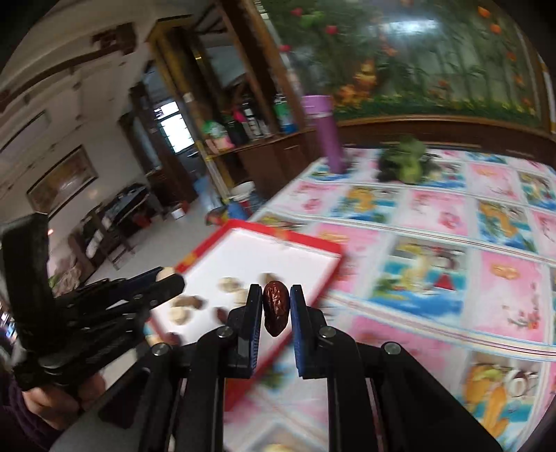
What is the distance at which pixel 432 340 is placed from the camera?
15.0 cm

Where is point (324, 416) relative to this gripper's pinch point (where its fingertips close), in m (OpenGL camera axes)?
(0.043, -0.126, -0.008)

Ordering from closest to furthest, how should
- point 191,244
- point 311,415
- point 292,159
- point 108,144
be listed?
point 311,415, point 292,159, point 191,244, point 108,144

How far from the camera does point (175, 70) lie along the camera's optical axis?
1.444 m

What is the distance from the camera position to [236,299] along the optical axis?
10.32 inches

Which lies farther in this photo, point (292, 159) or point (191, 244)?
point (191, 244)

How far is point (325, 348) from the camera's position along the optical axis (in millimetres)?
71

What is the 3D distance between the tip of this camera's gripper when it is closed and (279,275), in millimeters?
173

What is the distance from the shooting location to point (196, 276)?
359mm

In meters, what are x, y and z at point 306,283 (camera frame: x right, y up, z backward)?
(0.040, -0.063, -0.275)

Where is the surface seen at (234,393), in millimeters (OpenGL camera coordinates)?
(-40, -152, -162)

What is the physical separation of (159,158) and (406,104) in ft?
11.499

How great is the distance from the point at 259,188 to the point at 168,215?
2.359 meters

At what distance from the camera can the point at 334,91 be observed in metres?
1.082

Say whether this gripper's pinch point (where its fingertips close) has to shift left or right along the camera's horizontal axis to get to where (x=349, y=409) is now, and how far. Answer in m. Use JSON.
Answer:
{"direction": "right", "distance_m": 0.019}

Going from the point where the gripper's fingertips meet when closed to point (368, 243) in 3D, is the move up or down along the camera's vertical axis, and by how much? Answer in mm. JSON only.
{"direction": "up", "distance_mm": 24}

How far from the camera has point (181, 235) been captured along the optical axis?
250.9cm

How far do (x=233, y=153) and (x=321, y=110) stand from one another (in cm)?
180.0

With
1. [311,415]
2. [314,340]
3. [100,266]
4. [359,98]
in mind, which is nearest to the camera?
[314,340]

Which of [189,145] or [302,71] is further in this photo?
[189,145]

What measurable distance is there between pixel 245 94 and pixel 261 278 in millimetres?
1950

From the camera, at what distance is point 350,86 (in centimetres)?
98.7

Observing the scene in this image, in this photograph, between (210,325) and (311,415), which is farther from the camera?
(210,325)

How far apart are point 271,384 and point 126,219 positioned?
4.208 meters

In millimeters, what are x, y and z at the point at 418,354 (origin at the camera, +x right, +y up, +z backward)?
(137, -114, -147)

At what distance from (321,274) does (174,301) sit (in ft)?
0.733

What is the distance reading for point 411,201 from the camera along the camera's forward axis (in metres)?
0.325
